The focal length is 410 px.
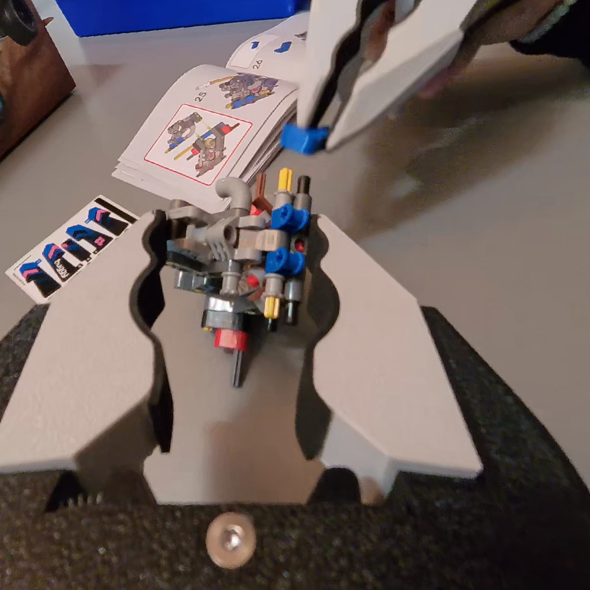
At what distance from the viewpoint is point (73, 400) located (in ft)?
0.223

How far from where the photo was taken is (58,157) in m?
0.293

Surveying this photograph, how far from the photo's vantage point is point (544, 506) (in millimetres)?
66

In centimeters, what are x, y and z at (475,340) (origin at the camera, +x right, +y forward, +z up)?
(7.3, 18.6, -1.7)

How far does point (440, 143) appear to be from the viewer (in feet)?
0.844

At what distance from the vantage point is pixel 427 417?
7.5 cm

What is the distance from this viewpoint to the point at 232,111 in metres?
0.267

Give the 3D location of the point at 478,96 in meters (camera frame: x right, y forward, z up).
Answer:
(0.118, 0.278, 0.132)

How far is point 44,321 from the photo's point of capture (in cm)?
8.1

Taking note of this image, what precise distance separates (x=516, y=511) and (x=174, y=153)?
26.5 centimetres

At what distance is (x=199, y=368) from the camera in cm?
18.7

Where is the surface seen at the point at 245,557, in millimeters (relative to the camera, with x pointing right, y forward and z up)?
(-7, 53, -32)

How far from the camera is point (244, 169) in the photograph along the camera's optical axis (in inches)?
9.81
